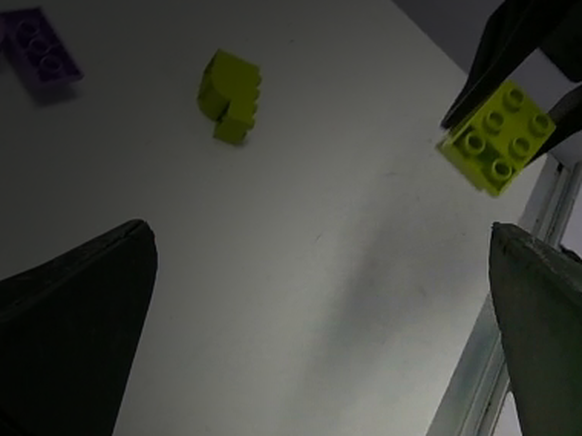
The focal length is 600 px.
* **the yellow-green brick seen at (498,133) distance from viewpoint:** 26 cm
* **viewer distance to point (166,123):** 47 cm
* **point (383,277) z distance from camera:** 50 cm
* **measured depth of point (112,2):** 50 cm
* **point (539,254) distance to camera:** 11 cm
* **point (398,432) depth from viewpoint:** 44 cm
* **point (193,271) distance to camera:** 42 cm
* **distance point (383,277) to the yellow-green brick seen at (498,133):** 26 cm
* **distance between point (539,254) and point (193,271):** 33 cm
